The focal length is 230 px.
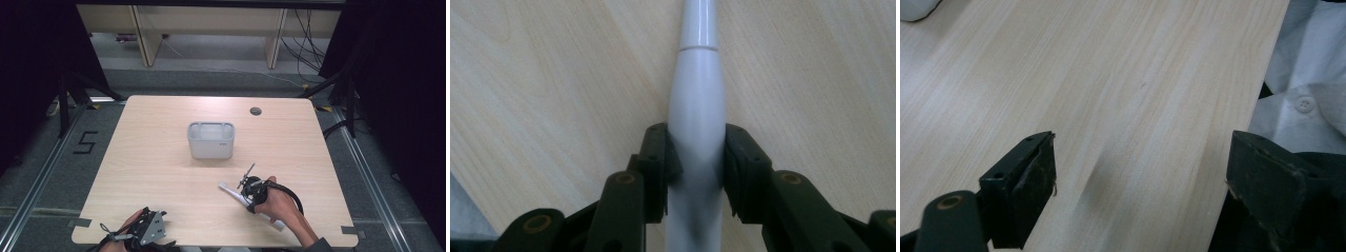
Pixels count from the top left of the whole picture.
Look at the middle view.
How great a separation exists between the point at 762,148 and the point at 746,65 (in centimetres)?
4.2

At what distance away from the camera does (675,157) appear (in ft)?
0.285

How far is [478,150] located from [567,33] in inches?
2.98

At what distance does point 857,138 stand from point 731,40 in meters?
0.080

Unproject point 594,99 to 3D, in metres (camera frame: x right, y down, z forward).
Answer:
(-0.038, -0.013, 0.112)

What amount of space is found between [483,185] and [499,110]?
4.1cm

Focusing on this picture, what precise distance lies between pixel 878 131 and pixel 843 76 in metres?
0.034

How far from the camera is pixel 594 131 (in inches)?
4.50

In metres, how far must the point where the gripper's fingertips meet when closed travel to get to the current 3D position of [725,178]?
0.030

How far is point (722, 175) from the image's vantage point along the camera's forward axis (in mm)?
89

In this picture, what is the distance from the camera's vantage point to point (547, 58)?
0.359 feet

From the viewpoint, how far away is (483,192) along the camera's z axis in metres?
0.119

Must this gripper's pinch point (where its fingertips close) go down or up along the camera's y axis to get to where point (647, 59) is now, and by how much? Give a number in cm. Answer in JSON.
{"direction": "up", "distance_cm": 3.8}

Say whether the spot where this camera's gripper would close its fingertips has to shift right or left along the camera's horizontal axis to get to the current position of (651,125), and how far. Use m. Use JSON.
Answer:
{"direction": "left", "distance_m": 0.019}

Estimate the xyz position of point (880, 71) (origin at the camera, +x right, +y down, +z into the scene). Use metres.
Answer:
(0.100, -0.026, 0.109)

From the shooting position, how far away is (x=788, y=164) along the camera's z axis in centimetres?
11.6

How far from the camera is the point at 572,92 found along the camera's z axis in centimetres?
11.2

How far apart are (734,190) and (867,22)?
0.336ft

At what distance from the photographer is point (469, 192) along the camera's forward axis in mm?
119

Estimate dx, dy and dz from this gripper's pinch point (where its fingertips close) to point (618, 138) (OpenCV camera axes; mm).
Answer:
(-36, 0, 2)

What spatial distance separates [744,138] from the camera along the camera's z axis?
0.280 ft

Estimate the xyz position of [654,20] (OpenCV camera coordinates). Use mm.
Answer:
(-8, -49, 107)
